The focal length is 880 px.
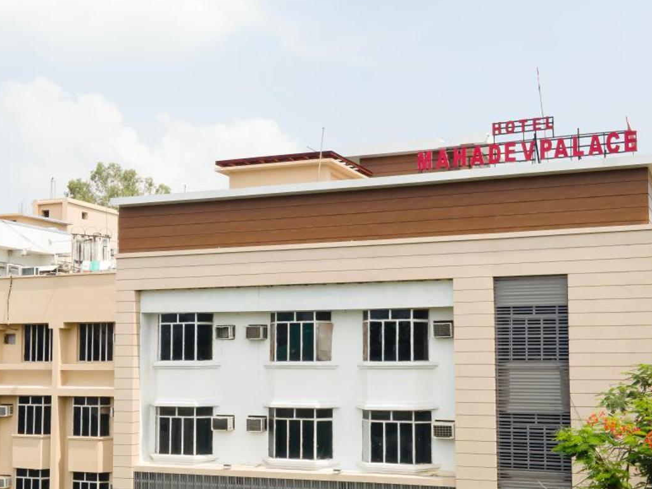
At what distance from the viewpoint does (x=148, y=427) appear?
2078cm

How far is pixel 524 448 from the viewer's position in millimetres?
16987

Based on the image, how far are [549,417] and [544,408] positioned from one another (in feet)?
0.63

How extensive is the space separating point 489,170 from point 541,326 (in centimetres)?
332

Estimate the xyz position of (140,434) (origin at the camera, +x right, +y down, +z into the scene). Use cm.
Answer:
(-441, 451, 2071)

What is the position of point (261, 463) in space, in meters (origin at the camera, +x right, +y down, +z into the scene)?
(-1.45, 4.94, 19.56)

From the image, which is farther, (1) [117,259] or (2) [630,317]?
(1) [117,259]

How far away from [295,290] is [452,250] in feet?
12.3

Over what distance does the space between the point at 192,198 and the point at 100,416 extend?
7.55 meters

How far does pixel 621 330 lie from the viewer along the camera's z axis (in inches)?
651

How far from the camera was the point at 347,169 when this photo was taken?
24.3m

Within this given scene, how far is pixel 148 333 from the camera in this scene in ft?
69.5

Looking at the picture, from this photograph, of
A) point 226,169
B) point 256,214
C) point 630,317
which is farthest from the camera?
point 226,169

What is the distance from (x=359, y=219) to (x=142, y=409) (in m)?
6.97

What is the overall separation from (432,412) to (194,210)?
7305mm

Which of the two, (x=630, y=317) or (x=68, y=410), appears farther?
(x=68, y=410)

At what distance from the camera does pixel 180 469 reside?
1981cm

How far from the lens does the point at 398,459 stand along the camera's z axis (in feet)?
60.2

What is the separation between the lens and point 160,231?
2107 centimetres

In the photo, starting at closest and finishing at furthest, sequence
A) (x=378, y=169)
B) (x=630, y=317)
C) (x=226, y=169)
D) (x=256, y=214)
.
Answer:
(x=630, y=317) < (x=256, y=214) < (x=226, y=169) < (x=378, y=169)

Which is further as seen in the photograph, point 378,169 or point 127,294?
point 378,169

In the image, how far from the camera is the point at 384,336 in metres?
18.9

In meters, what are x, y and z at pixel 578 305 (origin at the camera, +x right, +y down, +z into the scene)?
(4.93, 1.19, 16.93)
